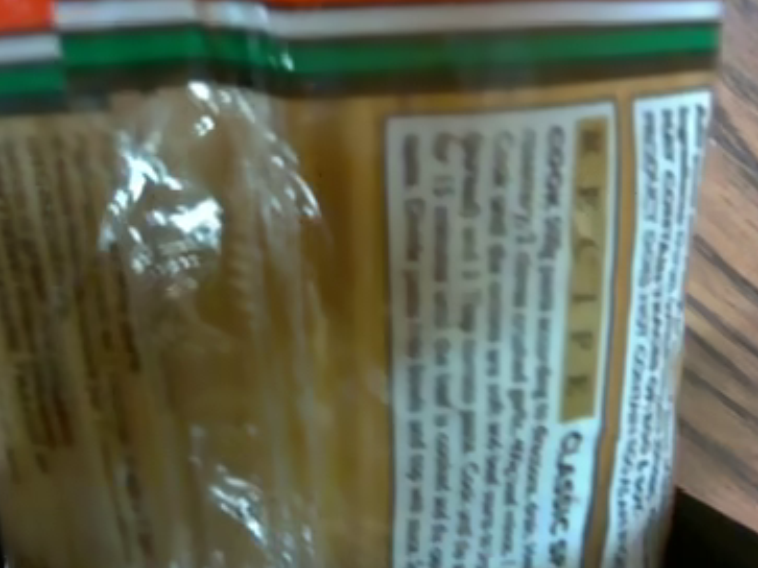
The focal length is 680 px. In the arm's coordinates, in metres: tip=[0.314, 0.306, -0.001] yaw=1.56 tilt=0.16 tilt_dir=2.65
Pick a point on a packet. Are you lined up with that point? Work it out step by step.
Packet: at (303, 308)
Spot straight below the gripper: (311, 487)
Gap right in the image ≈ -0.002 m
Gap up in the image ≈ 0.039 m
Image right, in the arm's axes = (cos(yaw), sin(yaw)) = (cos(1.56), sin(1.56)) = (0.011, 1.000)
Image up, in the arm's axes = (-sin(yaw), cos(yaw)) = (-1.000, 0.011)
Move = gap right × image right + gap up × image up = -0.002 × (0.011, 1.000) + 0.039 × (-1.000, 0.011) = (-0.039, -0.002) m
Goal = tip + move = (0.314, 0.306) + (-0.039, -0.002) = (0.275, 0.304) m
Distance to move = √((-0.039)² + (-0.002)²) = 0.039 m
Lined up (within 0.02 m)? 0.039 ≥ 0.02, so no
